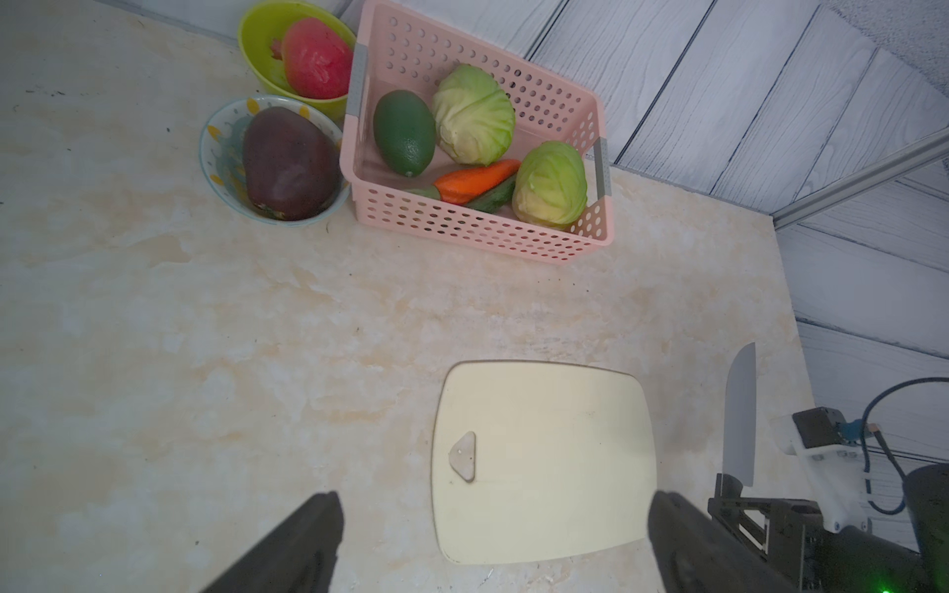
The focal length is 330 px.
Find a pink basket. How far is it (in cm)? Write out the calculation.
Location: (410, 50)
Edges: (347, 106), (606, 160)
Apparent span = sqrt((606 - 347)^2 + (160 - 106)^2) = 265 px
Real span ≈ 30.2 cm
Distance from the camera = focal length * real span / apparent span = 330 * 30.2 / 265 = 37.6 cm
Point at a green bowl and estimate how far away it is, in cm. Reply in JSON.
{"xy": [265, 21], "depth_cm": 33.7}
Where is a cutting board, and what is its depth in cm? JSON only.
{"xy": [561, 455], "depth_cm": 38.5}
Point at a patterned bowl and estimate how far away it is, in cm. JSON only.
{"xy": [222, 134], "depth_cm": 29.0}
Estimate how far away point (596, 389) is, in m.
0.423
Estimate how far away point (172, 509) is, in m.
0.254
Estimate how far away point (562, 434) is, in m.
0.390
